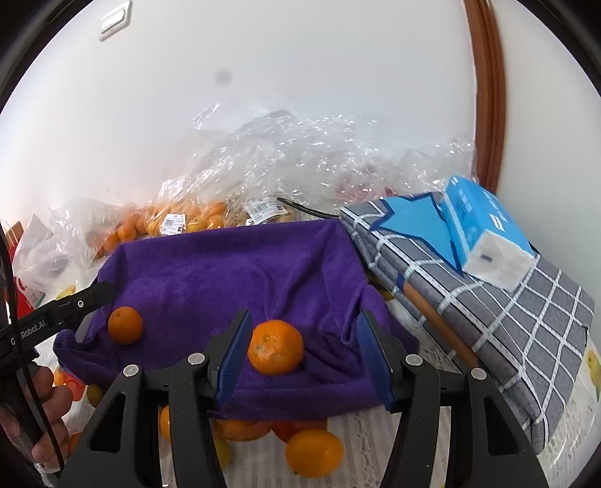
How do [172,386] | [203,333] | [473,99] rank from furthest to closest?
[473,99] → [203,333] → [172,386]

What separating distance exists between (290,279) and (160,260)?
0.625 ft

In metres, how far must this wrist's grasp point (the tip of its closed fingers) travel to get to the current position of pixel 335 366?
0.058

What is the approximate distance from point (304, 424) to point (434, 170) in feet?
1.458

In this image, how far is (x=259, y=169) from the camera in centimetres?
35.6

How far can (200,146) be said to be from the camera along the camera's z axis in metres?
0.359

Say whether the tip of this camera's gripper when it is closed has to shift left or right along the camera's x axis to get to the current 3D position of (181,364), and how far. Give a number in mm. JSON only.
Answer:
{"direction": "left", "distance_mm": 45}

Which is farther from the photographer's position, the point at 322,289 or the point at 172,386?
the point at 322,289

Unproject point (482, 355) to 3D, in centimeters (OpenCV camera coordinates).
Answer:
(12.6, 7.1, 11.7)

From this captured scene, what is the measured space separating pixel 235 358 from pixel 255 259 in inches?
7.70

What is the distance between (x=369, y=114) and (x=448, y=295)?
14.14 inches

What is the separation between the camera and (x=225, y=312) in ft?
0.690

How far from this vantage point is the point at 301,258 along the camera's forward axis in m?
0.247

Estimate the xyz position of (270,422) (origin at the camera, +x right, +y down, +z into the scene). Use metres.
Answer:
(-0.024, 0.115, 0.129)

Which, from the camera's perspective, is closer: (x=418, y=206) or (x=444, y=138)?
(x=418, y=206)

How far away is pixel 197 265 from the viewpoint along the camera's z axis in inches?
10.76

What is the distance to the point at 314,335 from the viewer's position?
0.183 metres

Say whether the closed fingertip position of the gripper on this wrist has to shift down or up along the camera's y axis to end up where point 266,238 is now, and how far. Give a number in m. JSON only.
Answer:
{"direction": "up", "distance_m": 0.057}

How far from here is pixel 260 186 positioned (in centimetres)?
34.9

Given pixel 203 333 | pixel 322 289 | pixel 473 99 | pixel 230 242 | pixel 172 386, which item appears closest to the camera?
pixel 172 386

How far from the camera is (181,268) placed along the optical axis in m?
0.270

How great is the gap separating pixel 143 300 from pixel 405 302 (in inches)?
11.25

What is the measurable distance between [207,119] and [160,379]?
1.084 ft

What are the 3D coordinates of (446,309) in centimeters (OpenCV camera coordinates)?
(10.7, 4.0, 14.9)

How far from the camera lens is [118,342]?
6.41 inches

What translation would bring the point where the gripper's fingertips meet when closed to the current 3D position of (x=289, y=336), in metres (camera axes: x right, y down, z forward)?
(-0.012, 0.018, 0.023)

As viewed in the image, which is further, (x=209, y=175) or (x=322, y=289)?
(x=209, y=175)
